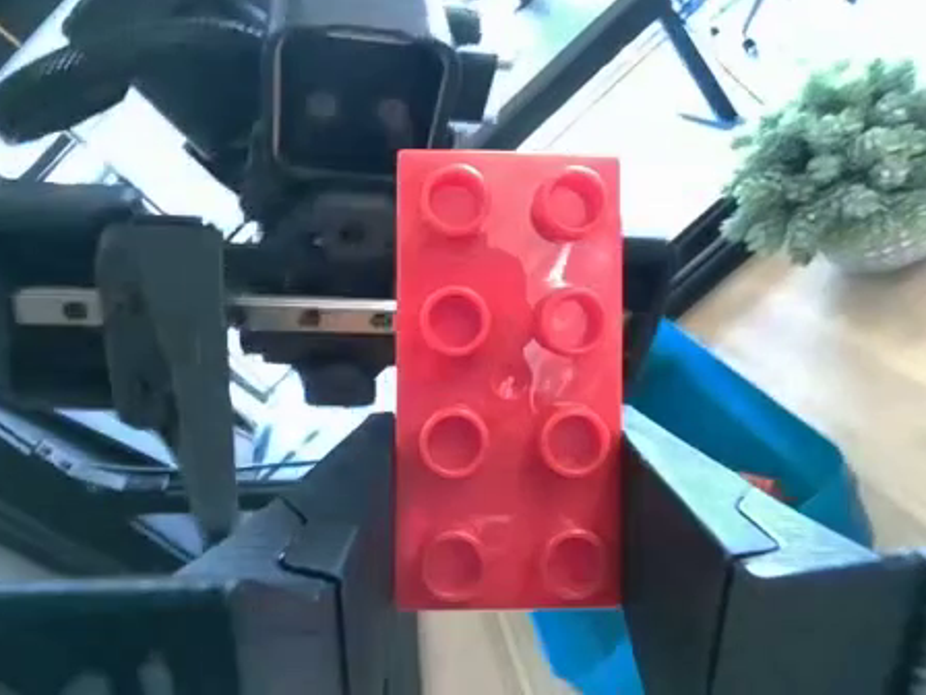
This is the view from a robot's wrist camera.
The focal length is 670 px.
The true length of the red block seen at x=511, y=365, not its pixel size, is 2.5in.
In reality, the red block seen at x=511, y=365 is 1.2in wide.
